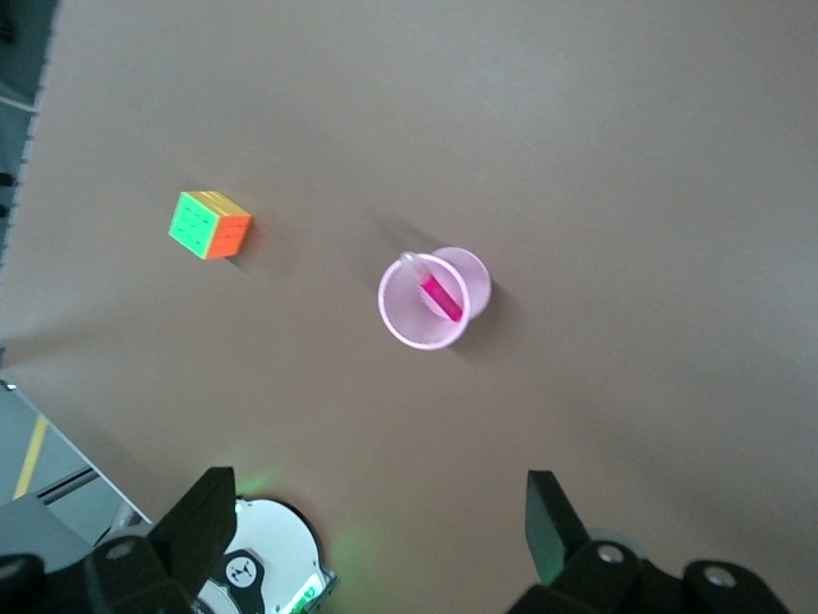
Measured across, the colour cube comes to 8.5 centimetres.
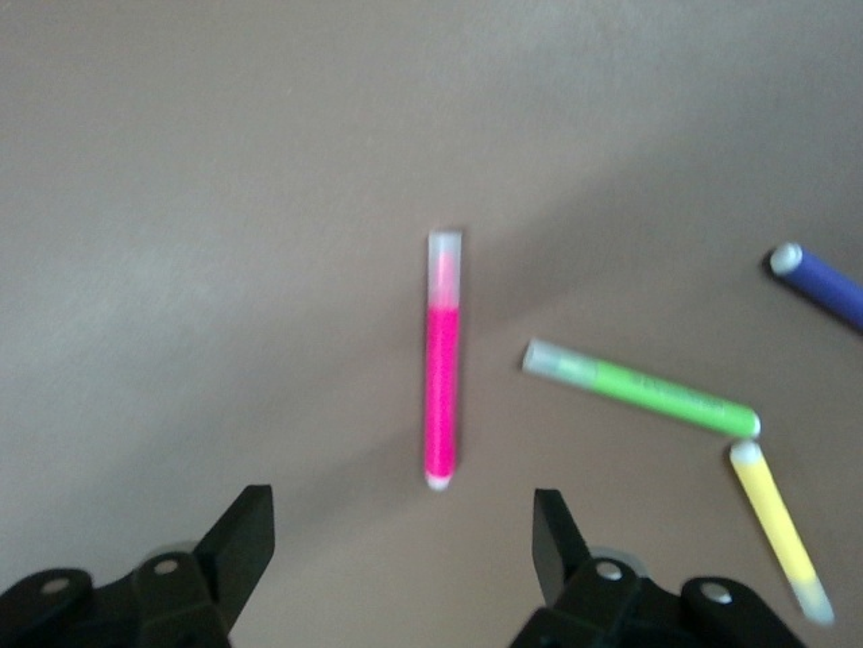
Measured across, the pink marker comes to 1.7 centimetres.
